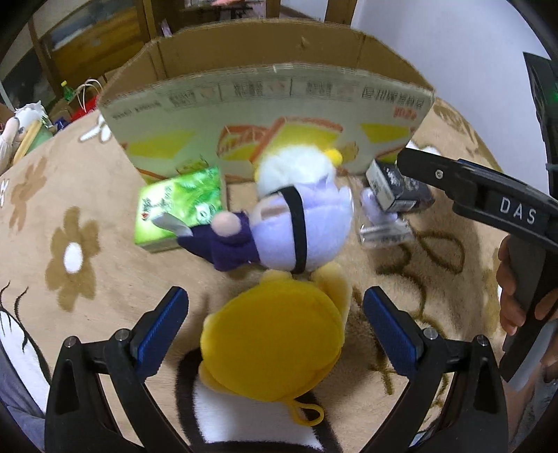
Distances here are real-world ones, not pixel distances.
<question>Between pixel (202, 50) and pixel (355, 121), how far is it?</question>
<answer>The actual distance between pixel (355, 121) and pixel (202, 50) is close to 18.2 centimeters.</answer>
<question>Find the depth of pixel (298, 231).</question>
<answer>The distance from the camera to pixel (298, 231) is 10.2 centimeters.</answer>
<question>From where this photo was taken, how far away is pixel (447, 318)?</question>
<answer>Looking through the camera, pixel (447, 318) is about 14.2 centimeters away.</answer>
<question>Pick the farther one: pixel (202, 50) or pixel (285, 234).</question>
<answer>Comparing pixel (202, 50) with pixel (285, 234), the object at greater depth is pixel (202, 50).</answer>
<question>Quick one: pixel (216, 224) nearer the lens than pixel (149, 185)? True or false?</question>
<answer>true</answer>
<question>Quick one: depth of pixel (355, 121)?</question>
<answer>In this image, the depth of pixel (355, 121) is roughly 13.0 centimeters.</answer>
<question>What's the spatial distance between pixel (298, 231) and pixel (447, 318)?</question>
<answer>The distance separating pixel (298, 231) and pixel (447, 318) is roughly 17.8 centimeters.</answer>
